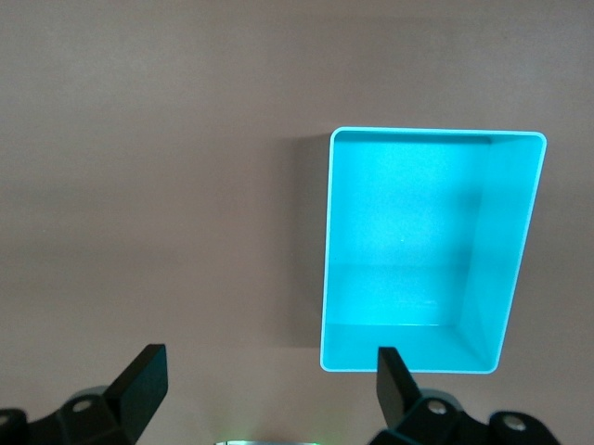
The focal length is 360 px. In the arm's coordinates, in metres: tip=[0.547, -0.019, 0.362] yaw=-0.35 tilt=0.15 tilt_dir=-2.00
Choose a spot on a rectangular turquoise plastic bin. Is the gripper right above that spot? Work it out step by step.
Rectangular turquoise plastic bin: at (430, 206)
Where the gripper would land: (292, 198)
Error right in the image: about 0.197 m
Error up in the image: about -0.013 m
Image right, in the arm's axes = (cos(yaw), sin(yaw)) = (cos(-0.35), sin(-0.35)) = (0.939, -0.343)
Image up, in the arm's axes = (-sin(yaw), cos(yaw)) = (0.343, 0.939)
Move = error right * image right + error up * image up = 0.197 * (0.939, -0.343) + (-0.013) * (0.343, 0.939) = (0.181, -0.080) m
Target = tip + move = (0.547, -0.019) + (0.181, -0.080) = (0.728, -0.099) m
Length of the move = sqrt(0.181^2 + (-0.080)^2) = 0.198 m
Lined up (within 0.02 m)? 0.198 >= 0.02, so no
